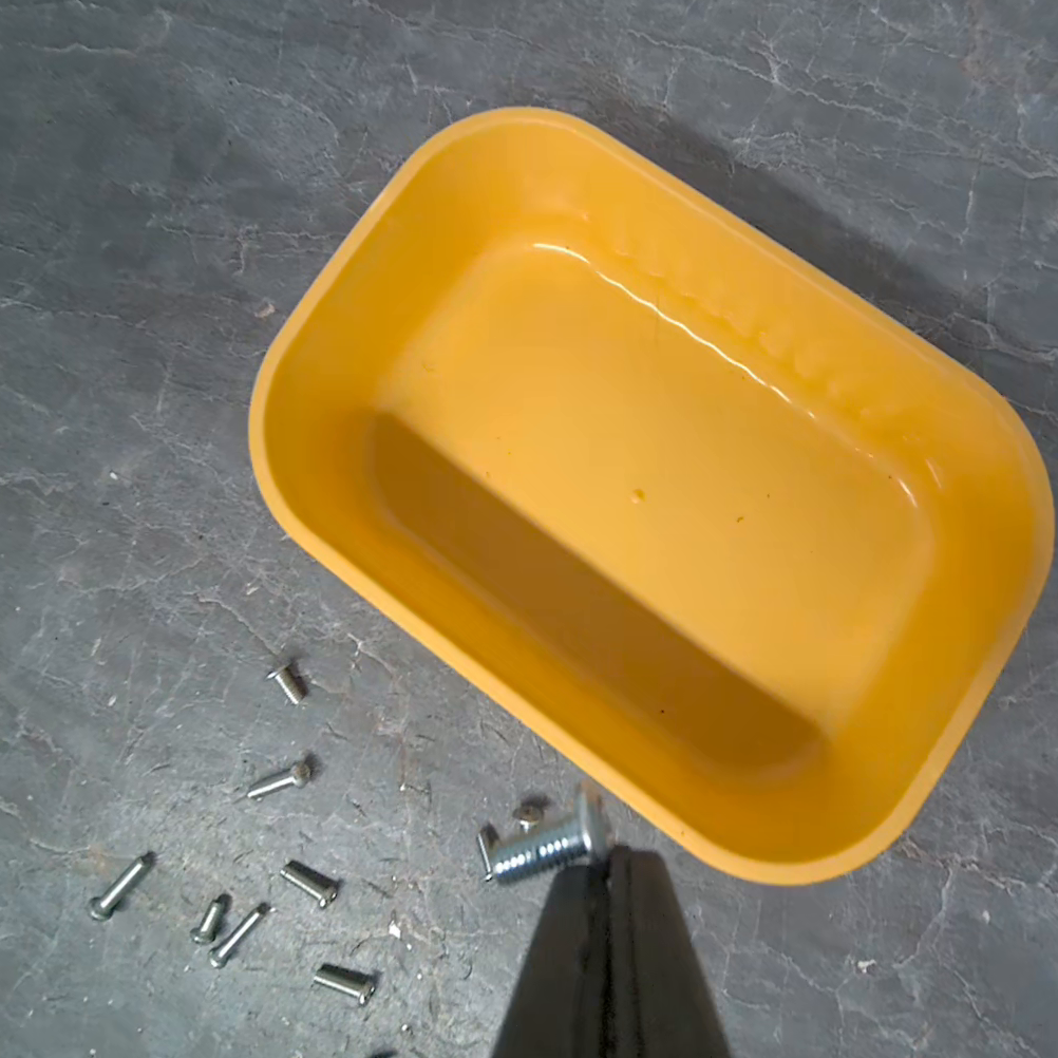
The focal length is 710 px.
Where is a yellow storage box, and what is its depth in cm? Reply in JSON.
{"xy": [652, 424], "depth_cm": 29.3}
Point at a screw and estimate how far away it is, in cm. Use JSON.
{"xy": [544, 845], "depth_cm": 25.9}
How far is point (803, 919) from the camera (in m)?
0.267
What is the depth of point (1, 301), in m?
0.313
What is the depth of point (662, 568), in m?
0.285
